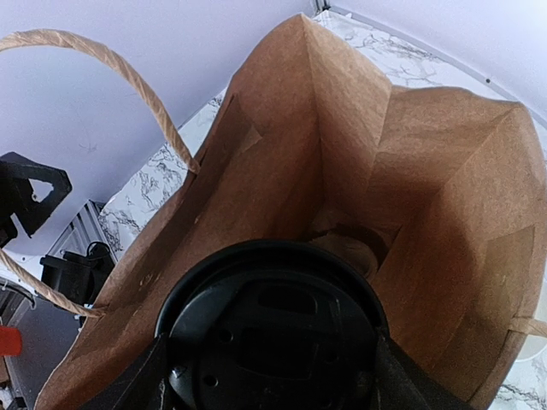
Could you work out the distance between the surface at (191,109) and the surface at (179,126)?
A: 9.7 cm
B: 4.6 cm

B

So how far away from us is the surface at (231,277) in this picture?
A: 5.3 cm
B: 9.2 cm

B

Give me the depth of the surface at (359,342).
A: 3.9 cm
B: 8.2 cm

B

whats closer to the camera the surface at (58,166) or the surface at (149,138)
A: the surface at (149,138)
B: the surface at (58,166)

B

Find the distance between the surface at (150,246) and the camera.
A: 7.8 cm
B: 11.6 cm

B

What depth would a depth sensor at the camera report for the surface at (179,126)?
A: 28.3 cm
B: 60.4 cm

B

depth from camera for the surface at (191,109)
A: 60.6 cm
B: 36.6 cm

A

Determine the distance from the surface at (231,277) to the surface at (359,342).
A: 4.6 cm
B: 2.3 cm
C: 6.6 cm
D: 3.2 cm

A

